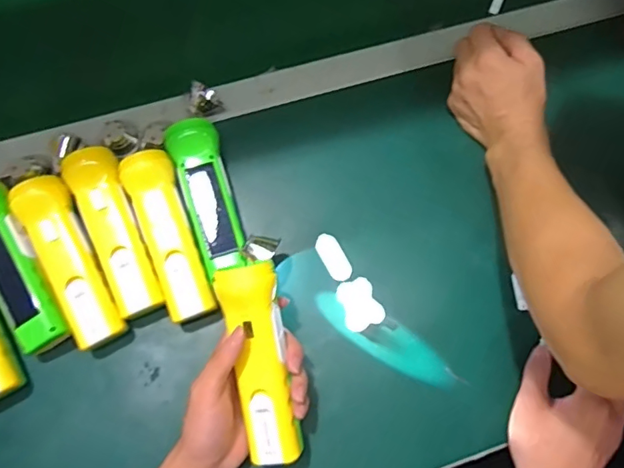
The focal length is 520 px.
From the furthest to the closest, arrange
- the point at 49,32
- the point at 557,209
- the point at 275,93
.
the point at 49,32 → the point at 275,93 → the point at 557,209

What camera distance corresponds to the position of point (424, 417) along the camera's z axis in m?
0.48

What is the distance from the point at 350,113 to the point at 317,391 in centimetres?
30.0

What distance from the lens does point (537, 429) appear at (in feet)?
1.40

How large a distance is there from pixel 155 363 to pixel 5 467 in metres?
0.15

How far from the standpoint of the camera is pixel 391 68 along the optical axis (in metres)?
0.60

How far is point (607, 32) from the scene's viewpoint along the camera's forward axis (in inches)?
23.76

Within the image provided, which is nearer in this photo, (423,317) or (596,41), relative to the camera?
(423,317)

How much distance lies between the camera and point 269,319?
41.7 cm

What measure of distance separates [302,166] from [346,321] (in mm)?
173

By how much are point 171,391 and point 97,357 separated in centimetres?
7.5

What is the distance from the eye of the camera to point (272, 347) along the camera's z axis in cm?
42.0

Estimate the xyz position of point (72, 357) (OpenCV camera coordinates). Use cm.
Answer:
(-21.9, 11.3, 48.3)

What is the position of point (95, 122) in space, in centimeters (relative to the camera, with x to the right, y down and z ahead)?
(-22.0, -11.4, 52.7)

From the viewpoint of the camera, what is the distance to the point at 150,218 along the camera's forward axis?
487 millimetres

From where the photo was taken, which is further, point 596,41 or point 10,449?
point 596,41

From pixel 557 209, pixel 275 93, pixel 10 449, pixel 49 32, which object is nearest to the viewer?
pixel 557 209

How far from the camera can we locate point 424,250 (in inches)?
20.40

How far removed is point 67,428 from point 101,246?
0.545ft

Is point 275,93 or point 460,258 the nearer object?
point 460,258

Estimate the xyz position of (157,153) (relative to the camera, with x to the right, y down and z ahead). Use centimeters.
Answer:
(-14.9, -7.9, 50.2)

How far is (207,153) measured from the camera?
1.637 feet

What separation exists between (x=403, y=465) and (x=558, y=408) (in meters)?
0.14
